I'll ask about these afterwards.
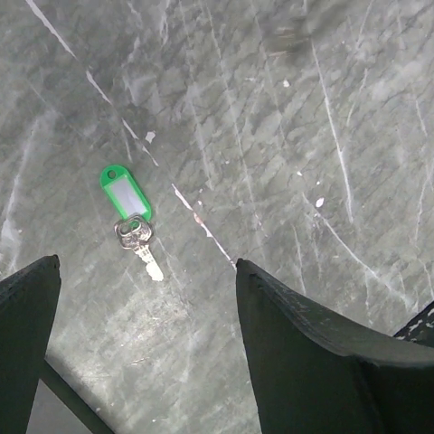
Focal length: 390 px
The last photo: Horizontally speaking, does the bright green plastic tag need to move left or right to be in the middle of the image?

right

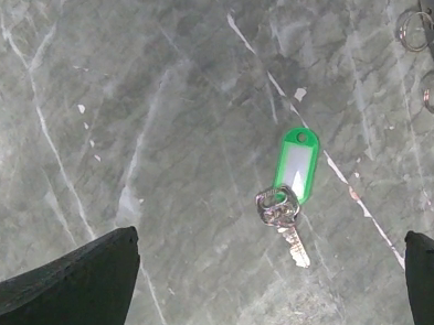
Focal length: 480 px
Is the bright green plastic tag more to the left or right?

right

